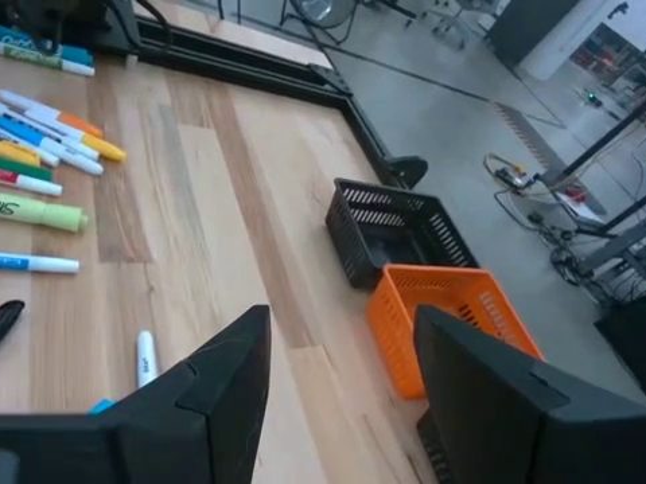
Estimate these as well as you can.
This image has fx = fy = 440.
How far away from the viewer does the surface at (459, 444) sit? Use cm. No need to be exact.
8 cm
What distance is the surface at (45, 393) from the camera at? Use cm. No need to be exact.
25 cm
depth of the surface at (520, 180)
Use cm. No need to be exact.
333 cm
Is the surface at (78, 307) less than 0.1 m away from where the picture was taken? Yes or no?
no
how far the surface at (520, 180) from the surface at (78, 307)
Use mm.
3495 mm
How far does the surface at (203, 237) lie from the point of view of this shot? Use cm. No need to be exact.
38 cm
